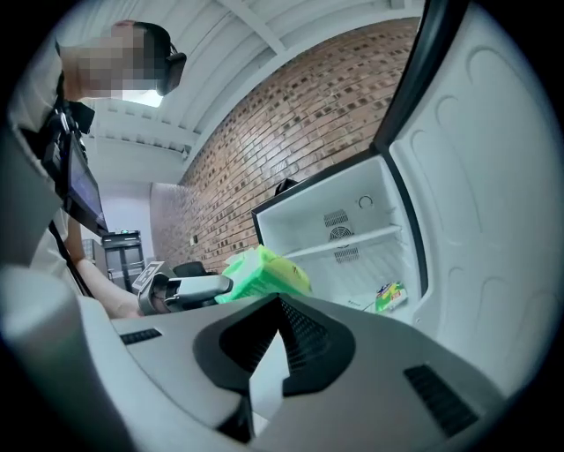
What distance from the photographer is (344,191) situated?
358 millimetres

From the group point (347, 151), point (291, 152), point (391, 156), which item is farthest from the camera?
point (291, 152)

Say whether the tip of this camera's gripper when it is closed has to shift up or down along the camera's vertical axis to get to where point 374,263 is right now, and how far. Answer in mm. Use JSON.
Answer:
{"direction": "down", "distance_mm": 75}

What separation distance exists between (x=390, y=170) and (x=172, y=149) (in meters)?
2.588

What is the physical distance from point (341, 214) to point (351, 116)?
1.719 ft

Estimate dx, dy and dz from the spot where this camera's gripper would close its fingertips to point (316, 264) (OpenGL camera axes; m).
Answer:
(0.155, -0.104, -0.411)

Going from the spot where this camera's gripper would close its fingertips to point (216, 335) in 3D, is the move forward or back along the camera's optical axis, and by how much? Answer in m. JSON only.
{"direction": "back", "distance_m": 0.057}

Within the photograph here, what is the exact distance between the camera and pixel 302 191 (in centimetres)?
32.2

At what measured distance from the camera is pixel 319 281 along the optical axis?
51.0 centimetres

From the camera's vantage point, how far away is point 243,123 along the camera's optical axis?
2.999 ft

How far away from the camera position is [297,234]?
543 mm

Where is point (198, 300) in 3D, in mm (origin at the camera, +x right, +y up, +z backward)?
(-115, -105, -155)

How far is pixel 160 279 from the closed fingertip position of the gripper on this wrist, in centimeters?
19.0

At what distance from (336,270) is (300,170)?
523 millimetres

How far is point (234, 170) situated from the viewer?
0.984m

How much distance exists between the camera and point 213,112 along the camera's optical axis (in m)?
1.232

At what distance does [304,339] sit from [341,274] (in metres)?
0.460

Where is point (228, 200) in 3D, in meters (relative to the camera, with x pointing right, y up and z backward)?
(-0.425, 0.205, -1.042)

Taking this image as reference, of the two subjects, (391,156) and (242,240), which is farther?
(242,240)

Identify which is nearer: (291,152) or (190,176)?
(291,152)

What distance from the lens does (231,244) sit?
1060 millimetres

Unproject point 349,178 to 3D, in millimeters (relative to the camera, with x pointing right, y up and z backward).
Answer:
(164, 112, -285)

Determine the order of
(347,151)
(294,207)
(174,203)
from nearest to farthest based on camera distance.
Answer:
1. (294,207)
2. (347,151)
3. (174,203)

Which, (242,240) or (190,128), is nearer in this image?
(242,240)

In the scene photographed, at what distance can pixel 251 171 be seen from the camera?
882mm

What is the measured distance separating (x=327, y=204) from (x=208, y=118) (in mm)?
1907

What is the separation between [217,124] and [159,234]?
381.9 cm
